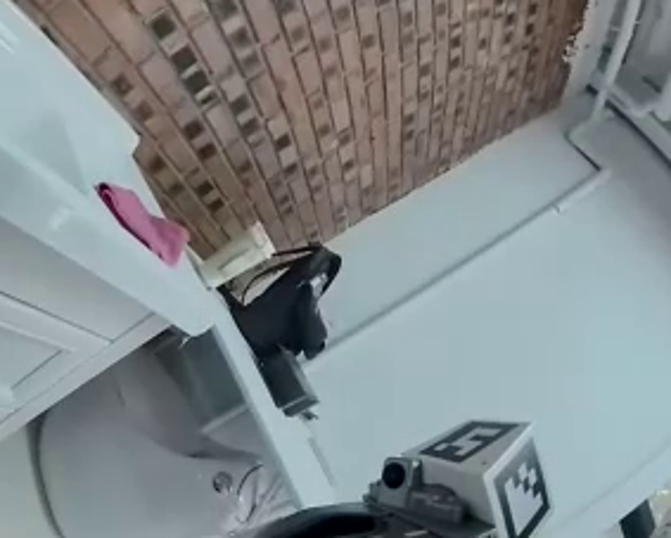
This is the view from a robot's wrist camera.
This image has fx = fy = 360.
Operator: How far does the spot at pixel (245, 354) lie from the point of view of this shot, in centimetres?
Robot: 92.9 cm.
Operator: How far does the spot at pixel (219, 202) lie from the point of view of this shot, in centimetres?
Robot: 112.3 cm.
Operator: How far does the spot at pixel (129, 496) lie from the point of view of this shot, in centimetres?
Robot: 65.6 cm.
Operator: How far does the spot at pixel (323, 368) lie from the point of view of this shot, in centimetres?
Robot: 147.2 cm.
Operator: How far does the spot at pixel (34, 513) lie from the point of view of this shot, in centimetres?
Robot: 57.0 cm.
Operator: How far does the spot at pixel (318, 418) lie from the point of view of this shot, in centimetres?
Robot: 138.4 cm.
